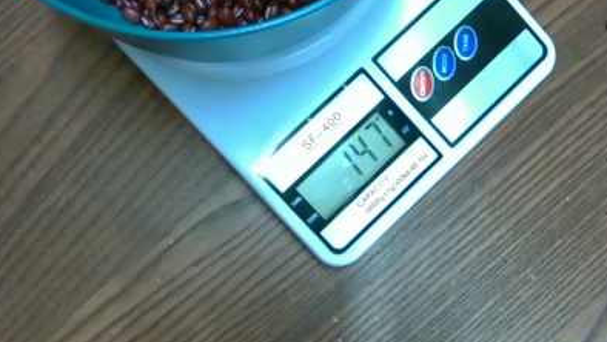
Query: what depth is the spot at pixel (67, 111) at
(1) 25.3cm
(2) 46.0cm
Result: (1)
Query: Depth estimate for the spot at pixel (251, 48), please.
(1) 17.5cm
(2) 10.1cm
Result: (1)
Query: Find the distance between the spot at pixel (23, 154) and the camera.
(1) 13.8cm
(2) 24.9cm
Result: (2)
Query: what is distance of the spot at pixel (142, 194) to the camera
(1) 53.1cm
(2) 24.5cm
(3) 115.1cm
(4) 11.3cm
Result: (2)
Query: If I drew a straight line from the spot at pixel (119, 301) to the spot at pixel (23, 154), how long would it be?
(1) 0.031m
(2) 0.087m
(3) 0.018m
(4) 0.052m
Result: (2)
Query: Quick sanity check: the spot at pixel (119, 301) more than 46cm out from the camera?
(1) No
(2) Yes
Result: (1)
